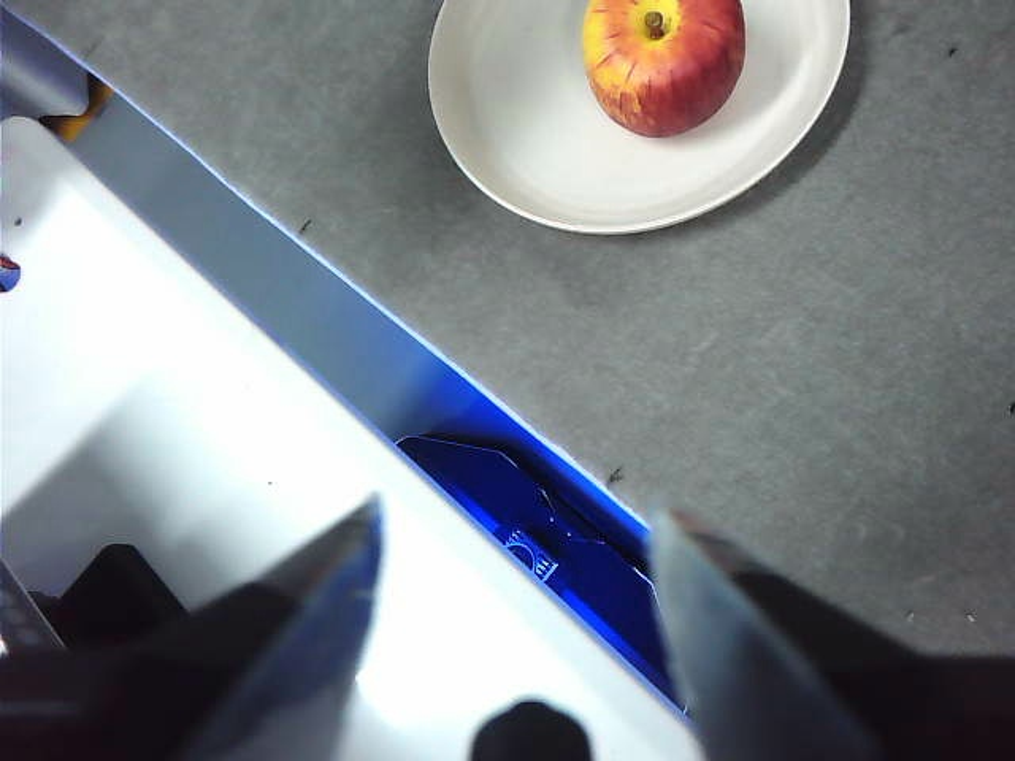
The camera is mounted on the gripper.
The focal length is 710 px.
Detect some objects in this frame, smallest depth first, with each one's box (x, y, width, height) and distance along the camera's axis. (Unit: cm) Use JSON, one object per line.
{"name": "red apple", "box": [582, 0, 163, 136], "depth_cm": 30.0}
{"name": "black plastic part", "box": [48, 544, 138, 104], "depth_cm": 36.7}
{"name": "white plate", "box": [428, 0, 422, 233], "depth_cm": 37.8}
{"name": "blue plastic object", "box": [0, 254, 21, 39], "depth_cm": 43.5}

